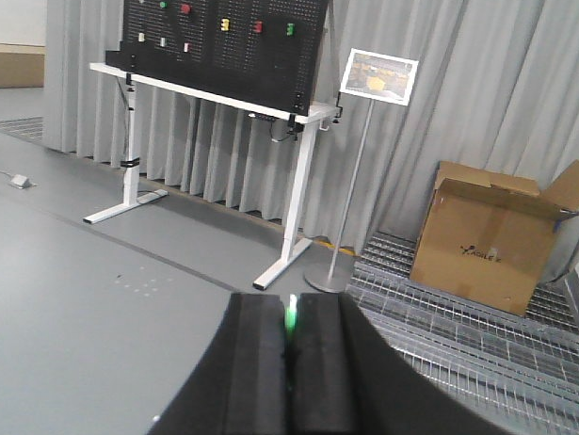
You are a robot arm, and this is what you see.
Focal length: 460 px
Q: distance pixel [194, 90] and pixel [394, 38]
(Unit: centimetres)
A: 104.4 centimetres
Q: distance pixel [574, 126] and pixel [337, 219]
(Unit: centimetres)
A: 126.9 centimetres
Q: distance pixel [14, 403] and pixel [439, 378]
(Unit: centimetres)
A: 144.3 centimetres
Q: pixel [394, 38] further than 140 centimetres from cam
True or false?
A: True
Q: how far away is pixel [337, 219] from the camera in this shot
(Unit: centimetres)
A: 274.3 centimetres
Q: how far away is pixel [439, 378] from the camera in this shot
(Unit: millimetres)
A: 1810 millimetres
